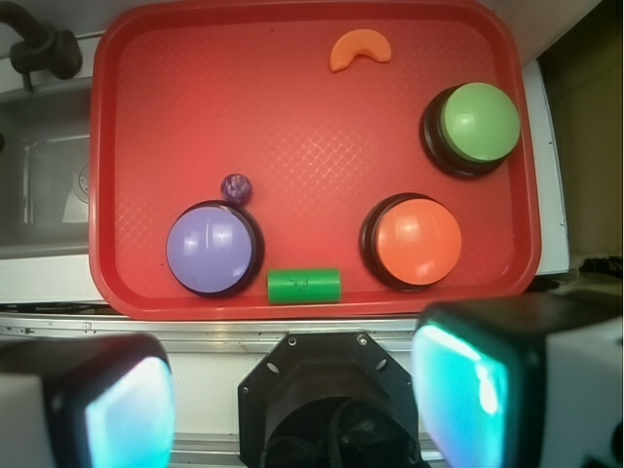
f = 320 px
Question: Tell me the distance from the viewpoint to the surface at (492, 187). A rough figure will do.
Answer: 300mm.

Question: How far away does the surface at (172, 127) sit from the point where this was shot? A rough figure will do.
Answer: The depth is 296mm.

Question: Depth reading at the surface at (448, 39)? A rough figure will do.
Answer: That's 310mm.

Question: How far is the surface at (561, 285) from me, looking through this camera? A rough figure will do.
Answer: Roughly 309mm from the viewpoint.

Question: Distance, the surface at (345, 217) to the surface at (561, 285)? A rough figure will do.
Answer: Straight line: 236mm.

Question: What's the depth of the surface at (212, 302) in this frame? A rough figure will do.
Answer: 284mm, roughly.

